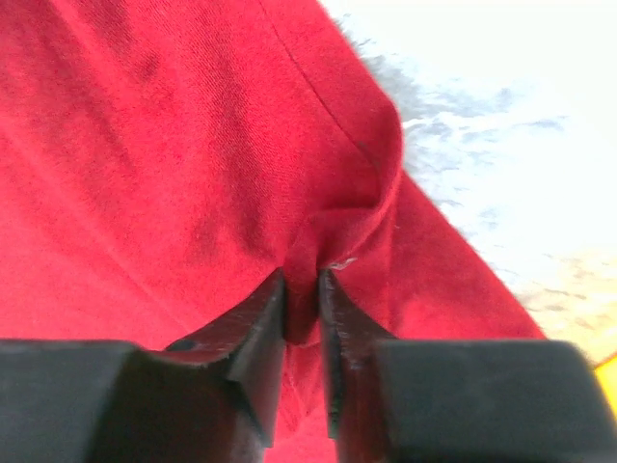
Input: When you look at this photo, can you tell me which of the two, pixel <66, 25> or pixel <581, 227>, is positioned farther away from the camera that took it?
Output: Pixel <581, 227>.
Input: Determine the distance from pixel <581, 227> to pixel <220, 126>.
Output: About 15.5 centimeters.
Input: what depth is pixel <344, 225> at
Output: About 13.8 centimeters.
Input: Which is at a greater distance from the camera, pixel <538, 90> or pixel <90, 13>?
Output: Pixel <538, 90>.
Input: Compute the depth of pixel <30, 52> in camera coordinates.
Output: About 10.8 centimeters.
Input: Compute the depth of pixel <220, 126> in camera coordinates.
Output: About 12.4 centimeters.
